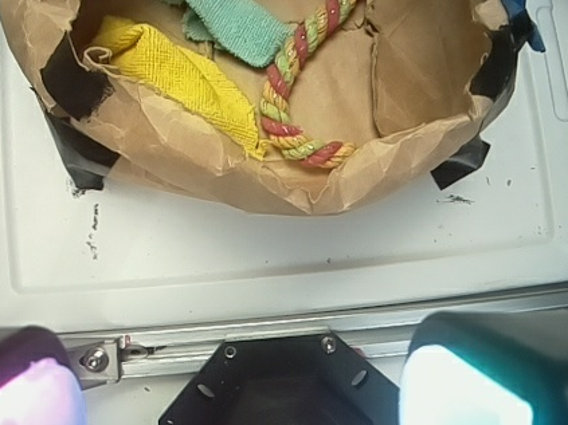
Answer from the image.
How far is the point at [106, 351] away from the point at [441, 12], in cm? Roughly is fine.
My estimate is 31 cm.
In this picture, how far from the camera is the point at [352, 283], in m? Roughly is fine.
Close to 0.29 m.
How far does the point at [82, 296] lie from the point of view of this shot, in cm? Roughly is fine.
It's 27 cm away.
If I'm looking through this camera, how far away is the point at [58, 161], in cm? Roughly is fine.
Maybe 27 cm.
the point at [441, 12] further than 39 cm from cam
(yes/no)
No
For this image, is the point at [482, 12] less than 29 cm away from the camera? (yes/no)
Yes
